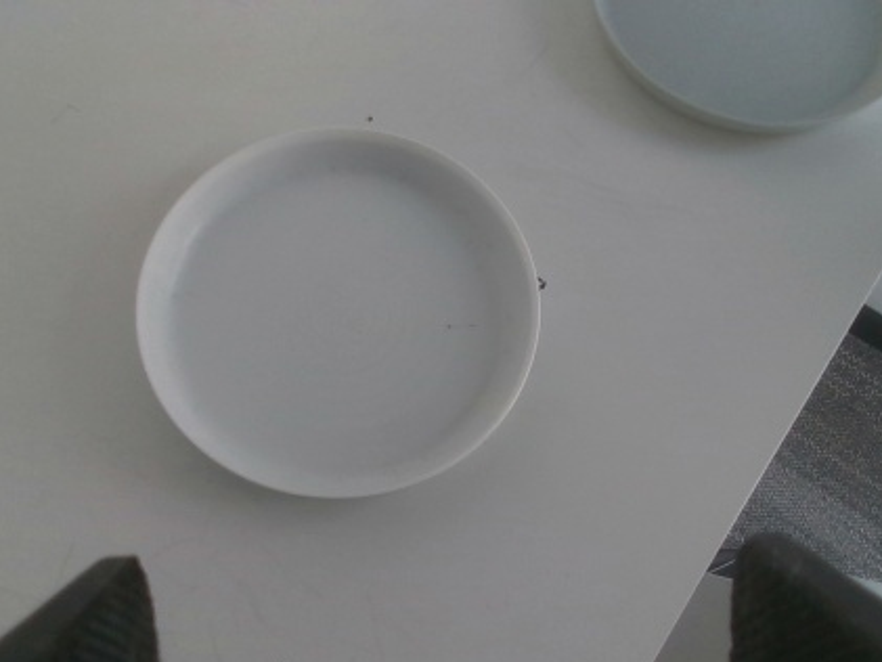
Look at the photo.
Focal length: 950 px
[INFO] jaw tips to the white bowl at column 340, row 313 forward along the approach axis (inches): 12.3
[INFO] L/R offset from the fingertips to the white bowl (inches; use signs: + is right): -1.5
